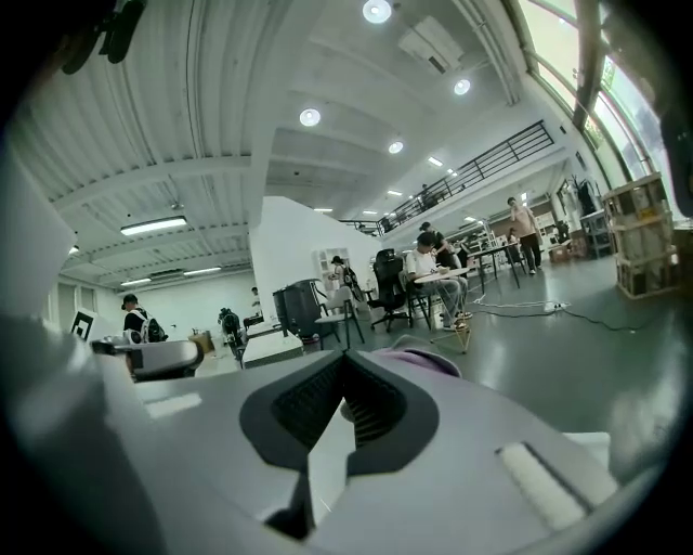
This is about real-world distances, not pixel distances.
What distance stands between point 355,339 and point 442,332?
46.60 inches

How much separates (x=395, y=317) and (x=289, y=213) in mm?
3787

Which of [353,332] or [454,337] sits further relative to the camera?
[353,332]

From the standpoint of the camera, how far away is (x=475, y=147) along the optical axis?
4.199m

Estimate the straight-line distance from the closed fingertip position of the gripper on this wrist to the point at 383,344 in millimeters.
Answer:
1981

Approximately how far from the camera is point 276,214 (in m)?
4.039

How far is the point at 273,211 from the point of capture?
3.995 m

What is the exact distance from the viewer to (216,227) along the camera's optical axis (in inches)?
116.72

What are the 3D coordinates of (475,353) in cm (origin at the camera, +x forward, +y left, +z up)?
(102.7, -104.0, -67.2)

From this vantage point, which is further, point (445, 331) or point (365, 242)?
point (365, 242)

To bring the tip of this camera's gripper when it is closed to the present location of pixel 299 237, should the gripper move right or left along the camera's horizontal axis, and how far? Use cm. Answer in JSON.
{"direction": "left", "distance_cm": 125.2}

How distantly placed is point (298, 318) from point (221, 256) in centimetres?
346.1

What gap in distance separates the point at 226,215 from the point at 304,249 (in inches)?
80.96

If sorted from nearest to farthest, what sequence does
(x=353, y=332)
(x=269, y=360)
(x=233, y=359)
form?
(x=269, y=360) → (x=353, y=332) → (x=233, y=359)

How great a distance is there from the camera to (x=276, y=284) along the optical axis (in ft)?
11.439

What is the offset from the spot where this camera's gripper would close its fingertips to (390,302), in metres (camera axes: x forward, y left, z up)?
(2.156, -0.634, -0.413)

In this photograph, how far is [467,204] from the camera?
452.4cm

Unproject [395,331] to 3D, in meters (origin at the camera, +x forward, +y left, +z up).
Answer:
(2.178, -0.698, -0.860)

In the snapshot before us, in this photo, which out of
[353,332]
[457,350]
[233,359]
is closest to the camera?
[457,350]

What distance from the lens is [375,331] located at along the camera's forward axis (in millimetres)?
2432

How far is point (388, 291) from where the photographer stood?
229.5 centimetres

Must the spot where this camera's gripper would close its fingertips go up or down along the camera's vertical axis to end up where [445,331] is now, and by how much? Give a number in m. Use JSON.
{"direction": "down", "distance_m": 0.641}

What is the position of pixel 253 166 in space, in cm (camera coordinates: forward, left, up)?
(165.9, 113.5, 127.6)

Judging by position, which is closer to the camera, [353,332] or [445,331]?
[445,331]

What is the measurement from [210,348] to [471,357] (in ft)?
21.313

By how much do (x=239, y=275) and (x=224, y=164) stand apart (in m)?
4.211

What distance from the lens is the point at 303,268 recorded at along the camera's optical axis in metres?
4.113
